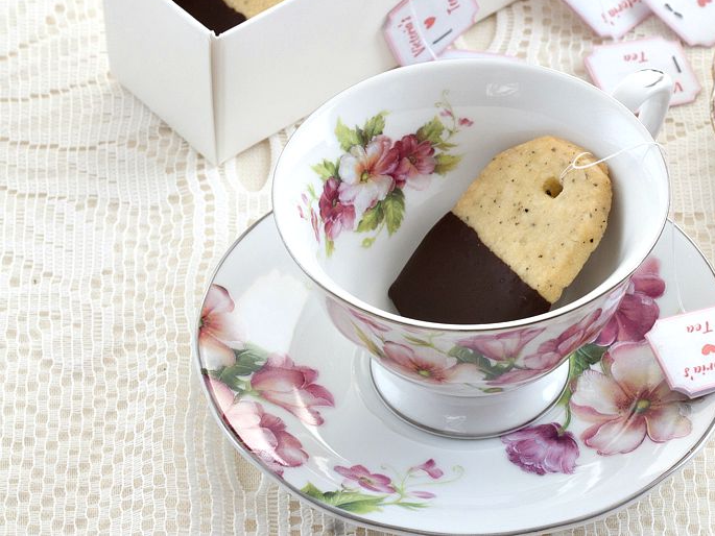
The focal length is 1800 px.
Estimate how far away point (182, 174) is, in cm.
52.0
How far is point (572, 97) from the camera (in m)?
0.440
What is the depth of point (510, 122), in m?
0.451
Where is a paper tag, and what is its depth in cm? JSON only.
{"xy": [709, 349], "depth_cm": 43.3}
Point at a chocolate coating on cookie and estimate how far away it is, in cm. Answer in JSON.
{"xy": [461, 279], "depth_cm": 43.9}
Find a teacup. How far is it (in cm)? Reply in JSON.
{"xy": [420, 180], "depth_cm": 45.9}
